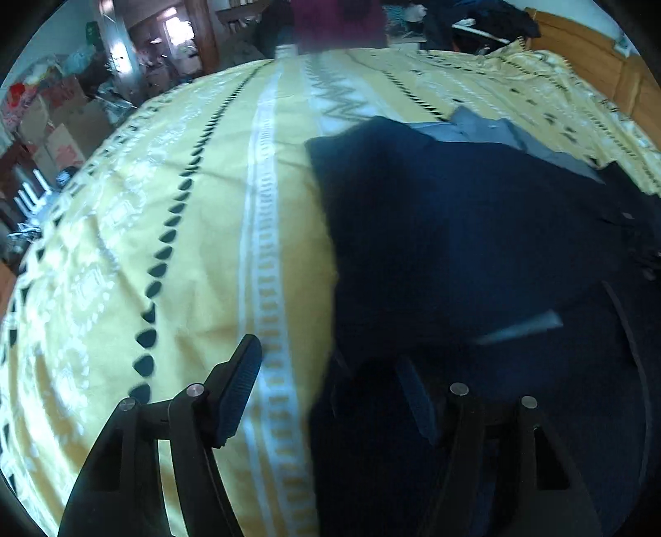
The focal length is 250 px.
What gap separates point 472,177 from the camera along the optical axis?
0.188m

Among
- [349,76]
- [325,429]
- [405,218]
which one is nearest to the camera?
[325,429]

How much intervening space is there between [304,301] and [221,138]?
10.87 inches

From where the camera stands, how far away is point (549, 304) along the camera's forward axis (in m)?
0.118

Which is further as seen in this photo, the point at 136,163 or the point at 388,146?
the point at 136,163

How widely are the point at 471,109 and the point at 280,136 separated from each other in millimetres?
310

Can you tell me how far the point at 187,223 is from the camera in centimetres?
19.2

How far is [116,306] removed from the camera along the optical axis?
14.8cm

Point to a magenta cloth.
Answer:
(339, 20)

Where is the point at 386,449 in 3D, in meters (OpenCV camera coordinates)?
(0.026, 0.079, 0.094)

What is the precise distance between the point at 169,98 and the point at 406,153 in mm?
906

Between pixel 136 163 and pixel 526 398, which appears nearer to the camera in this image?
pixel 526 398

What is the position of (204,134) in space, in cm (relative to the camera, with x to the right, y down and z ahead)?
(-18.6, -20.9, 30.3)

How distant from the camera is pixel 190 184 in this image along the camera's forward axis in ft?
0.741

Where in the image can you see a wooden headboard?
(620, 70)

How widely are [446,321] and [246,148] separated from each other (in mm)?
262

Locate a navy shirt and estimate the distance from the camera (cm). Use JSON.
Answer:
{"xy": [454, 231], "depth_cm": 15.5}

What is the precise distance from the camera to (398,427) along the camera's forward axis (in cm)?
9.9

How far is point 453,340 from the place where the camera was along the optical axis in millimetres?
116

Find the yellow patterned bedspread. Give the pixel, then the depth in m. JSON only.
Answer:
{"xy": [165, 206], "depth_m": 0.212}

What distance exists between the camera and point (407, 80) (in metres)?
0.388
